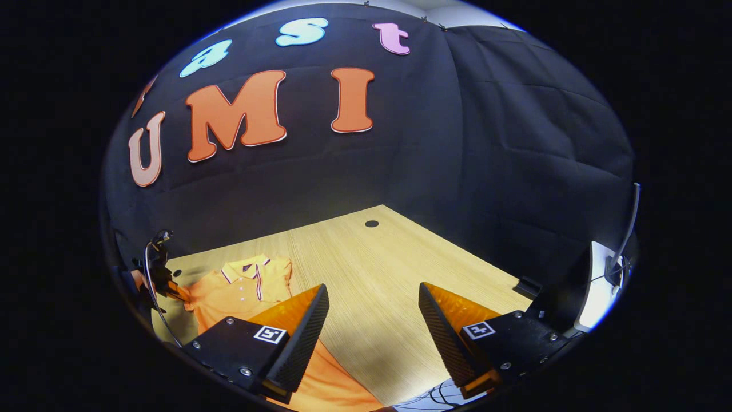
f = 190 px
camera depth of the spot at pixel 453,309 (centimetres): 8.9
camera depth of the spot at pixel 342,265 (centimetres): 45.9
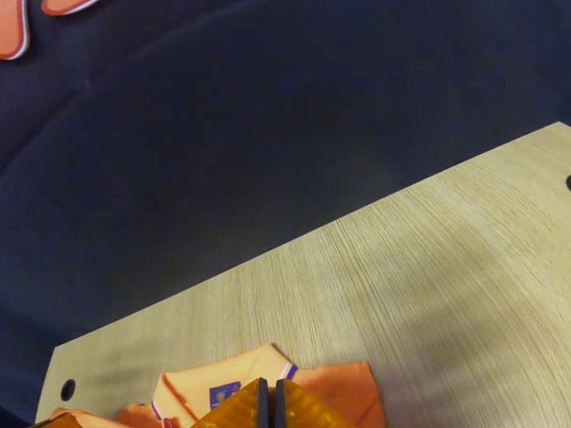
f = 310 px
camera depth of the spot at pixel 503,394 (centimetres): 13.2
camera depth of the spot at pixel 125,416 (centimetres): 24.6
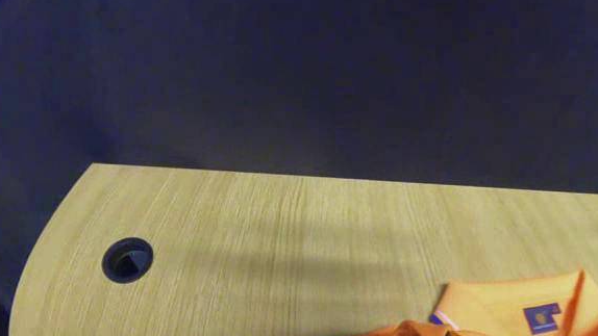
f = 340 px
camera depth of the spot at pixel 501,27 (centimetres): 21.0
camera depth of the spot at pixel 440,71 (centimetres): 24.7
